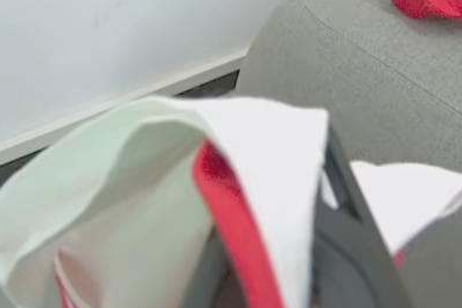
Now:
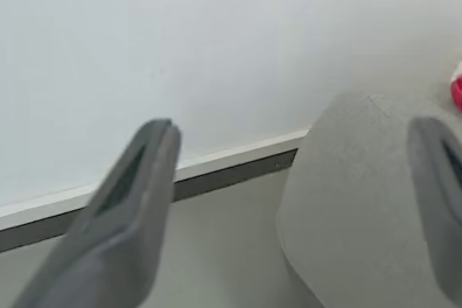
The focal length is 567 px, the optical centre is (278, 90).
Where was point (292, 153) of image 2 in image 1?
[234, 75]
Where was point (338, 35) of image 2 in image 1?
out of view
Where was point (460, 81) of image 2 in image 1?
out of view
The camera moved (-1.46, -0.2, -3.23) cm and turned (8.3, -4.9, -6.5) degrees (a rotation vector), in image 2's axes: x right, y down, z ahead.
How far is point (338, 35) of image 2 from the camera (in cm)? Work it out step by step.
Same point in image 1: out of view, so can't triangulate
Depth by eye ≈ 86.9 cm
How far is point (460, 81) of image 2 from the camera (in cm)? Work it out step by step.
Same point in image 1: out of view, so can't triangulate
Depth by eye ≈ 53.2 cm
